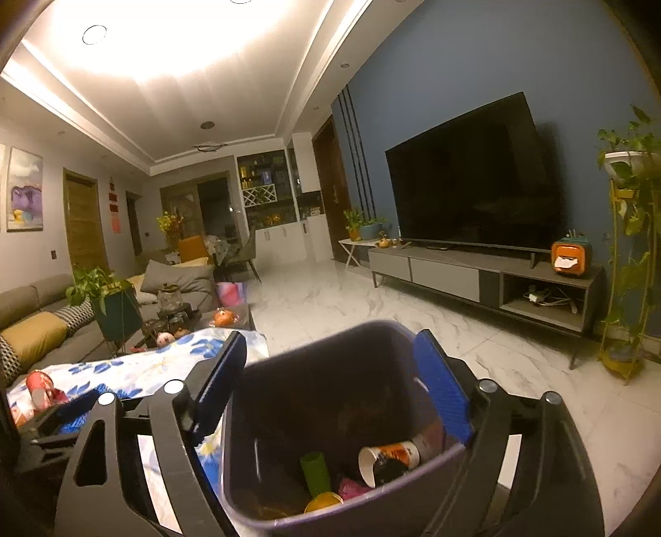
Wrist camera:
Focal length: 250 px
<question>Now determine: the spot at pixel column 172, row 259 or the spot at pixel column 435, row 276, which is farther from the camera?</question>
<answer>the spot at pixel column 172, row 259</answer>
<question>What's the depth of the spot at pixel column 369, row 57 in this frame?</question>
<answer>1.98 metres</answer>
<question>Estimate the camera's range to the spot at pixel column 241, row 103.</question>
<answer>2.86 metres</answer>
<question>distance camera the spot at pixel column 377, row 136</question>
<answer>2.39 metres</answer>
